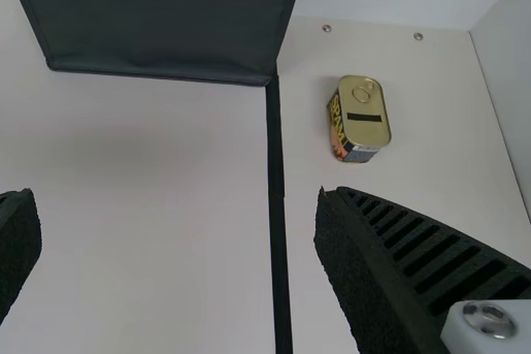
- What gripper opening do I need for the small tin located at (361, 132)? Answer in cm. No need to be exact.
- The width across the small tin located at (361, 132) works out to 6 centimeters.
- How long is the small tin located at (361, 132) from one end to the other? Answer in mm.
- Measured end to end, the small tin located at (361, 132) is approximately 106 millimeters.
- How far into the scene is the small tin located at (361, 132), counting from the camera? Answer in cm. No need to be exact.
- From where the picture was taken, the small tin located at (361, 132) is about 46 centimeters away.
